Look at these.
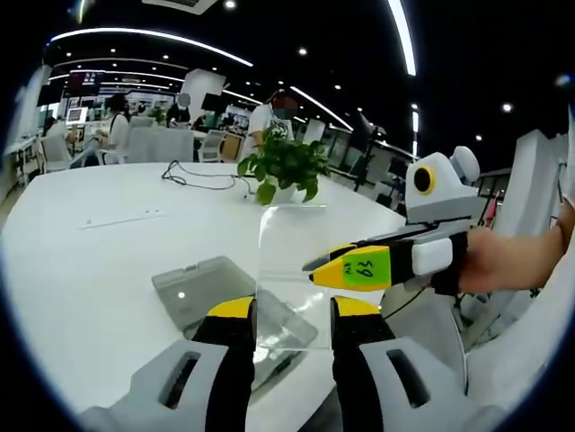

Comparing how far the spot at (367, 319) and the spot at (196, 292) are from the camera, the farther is the spot at (196, 292).
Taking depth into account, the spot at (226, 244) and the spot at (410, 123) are 513 cm apart.
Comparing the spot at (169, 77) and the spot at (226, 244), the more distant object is the spot at (169, 77).
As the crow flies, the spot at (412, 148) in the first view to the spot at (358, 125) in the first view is 376 cm.
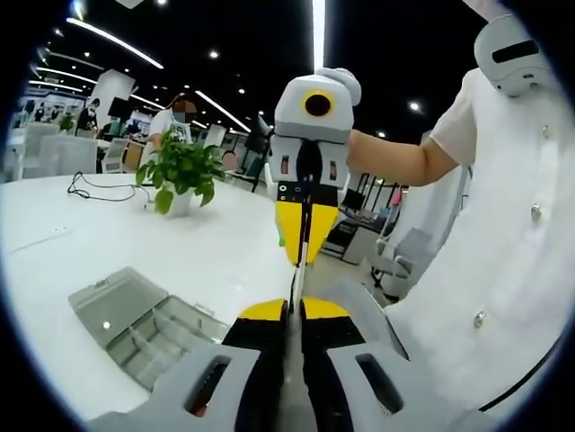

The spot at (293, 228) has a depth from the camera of 14 cm.
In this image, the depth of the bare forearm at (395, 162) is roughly 30 cm.
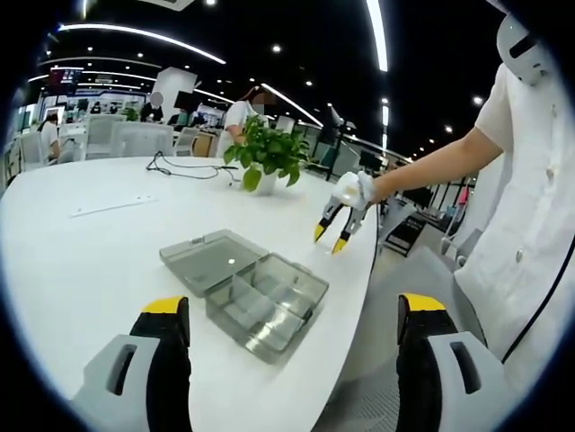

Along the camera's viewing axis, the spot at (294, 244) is 48 cm out.
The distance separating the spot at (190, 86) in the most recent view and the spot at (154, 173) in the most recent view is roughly 541 cm.
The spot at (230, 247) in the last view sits 34 cm from the camera.
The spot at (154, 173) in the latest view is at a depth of 62 cm.
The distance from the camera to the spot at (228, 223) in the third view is 47 cm.
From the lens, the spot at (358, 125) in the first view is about 187 cm away.
